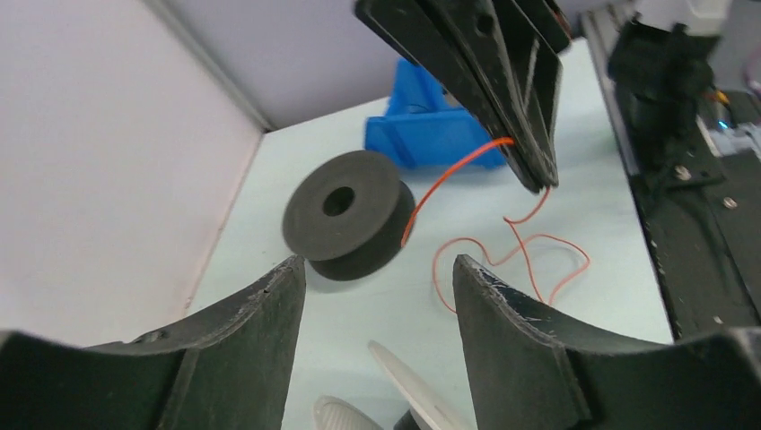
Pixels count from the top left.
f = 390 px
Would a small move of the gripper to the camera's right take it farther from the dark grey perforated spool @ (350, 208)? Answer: Yes
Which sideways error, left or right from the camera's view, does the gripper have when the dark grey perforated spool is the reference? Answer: Right
